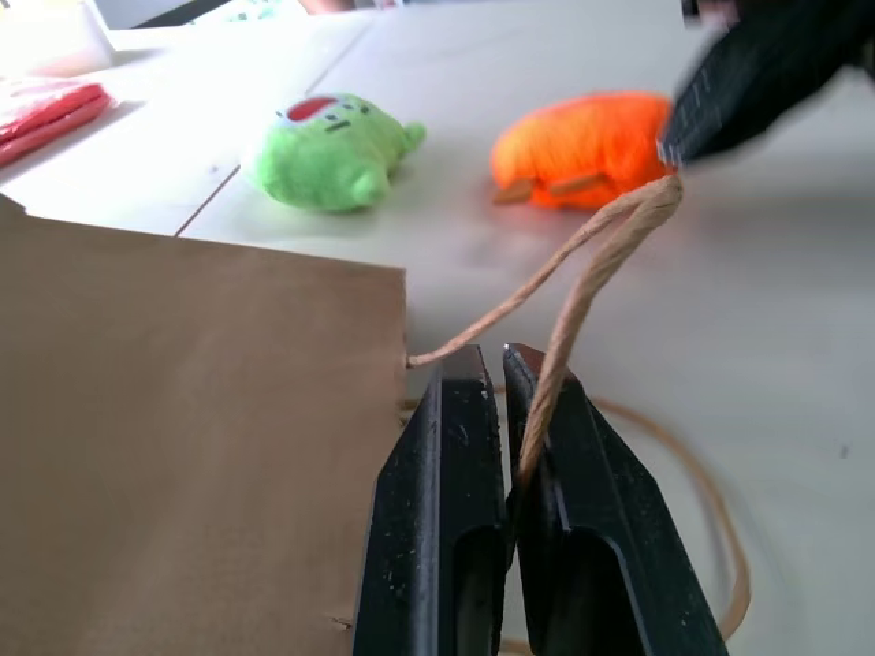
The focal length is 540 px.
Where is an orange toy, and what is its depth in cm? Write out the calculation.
Location: (584, 151)
Edges: (581, 99), (581, 207)
Span in the image = 207 − 99 = 108 px
Actual span ≈ 4.9 cm
Distance from the camera = focal length × actual span ÷ span in the image = 540 × 4.9 ÷ 108 = 24.5 cm
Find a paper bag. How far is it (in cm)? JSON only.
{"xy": [198, 392], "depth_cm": 15.4}
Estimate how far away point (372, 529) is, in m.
0.060
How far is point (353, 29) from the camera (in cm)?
58.6
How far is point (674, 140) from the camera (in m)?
0.153
